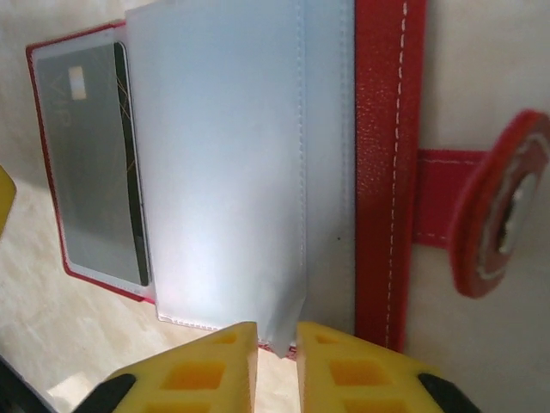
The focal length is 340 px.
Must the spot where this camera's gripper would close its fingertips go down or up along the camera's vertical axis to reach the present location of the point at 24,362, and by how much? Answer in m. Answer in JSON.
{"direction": "down", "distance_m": 0.081}

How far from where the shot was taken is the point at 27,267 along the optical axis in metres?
0.212

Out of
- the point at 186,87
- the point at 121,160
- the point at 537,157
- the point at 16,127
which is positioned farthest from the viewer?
the point at 16,127

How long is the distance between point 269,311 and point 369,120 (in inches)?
2.40

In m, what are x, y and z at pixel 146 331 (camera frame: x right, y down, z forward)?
(-0.058, 0.055, 0.152)

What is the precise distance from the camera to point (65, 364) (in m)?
0.212

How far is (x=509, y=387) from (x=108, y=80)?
0.470ft

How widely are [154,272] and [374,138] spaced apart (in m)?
0.093

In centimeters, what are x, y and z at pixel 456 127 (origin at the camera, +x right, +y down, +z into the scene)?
(3.8, -1.7, 6.9)

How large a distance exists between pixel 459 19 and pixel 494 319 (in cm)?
6.3

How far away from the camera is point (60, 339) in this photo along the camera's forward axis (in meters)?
0.208

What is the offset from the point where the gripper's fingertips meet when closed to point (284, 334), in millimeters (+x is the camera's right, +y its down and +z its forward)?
(2, 1, 7)

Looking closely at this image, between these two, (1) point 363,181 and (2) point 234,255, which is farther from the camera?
(2) point 234,255

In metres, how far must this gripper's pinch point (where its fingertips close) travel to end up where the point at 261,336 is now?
0.013

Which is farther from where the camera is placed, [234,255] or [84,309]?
[84,309]

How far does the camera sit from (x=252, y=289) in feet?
0.335

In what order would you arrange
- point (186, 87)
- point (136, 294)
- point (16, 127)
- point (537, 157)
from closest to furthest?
point (537, 157)
point (186, 87)
point (136, 294)
point (16, 127)

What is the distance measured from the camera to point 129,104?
11.1 cm

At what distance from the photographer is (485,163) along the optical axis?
6.4 cm

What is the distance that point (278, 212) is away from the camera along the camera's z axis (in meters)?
0.091

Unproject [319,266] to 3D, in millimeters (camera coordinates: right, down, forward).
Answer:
(12, 15, 90)

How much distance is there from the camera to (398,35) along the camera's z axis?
0.227ft

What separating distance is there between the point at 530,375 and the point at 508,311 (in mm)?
15

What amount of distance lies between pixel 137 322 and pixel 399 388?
0.130 metres

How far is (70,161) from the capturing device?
13.9cm

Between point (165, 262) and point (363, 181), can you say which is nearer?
point (363, 181)

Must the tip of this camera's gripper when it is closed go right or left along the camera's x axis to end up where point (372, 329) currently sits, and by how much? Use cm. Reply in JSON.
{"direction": "right", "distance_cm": 2.4}
